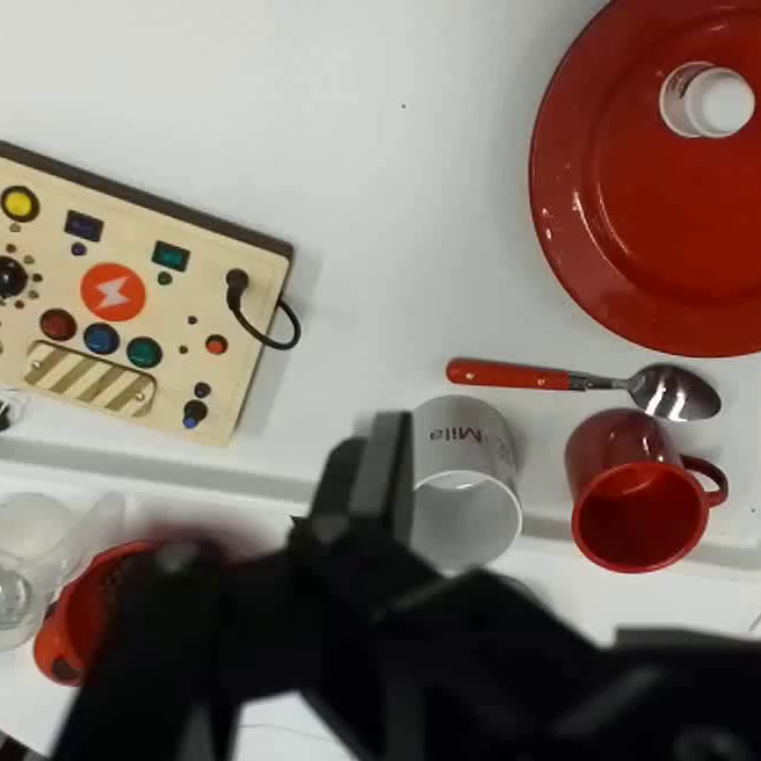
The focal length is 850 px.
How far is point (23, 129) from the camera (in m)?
0.522
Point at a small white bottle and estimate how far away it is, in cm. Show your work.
Pixel: (716, 103)
Opposite edges: (706, 63), (706, 137)
Size in pixels = 137 - 63 = 74 px
Real size ~ 4.1 cm
Distance from the camera = focal length * real size / size in pixels = 850 * 4.1 / 74 = 47.1 cm
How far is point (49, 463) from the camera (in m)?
0.606
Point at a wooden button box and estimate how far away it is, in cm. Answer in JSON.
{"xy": [109, 298], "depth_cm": 54.3}
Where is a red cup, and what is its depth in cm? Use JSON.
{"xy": [623, 495], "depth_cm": 64.3}
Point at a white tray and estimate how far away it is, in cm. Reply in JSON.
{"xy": [386, 159], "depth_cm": 53.8}
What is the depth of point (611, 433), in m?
0.599
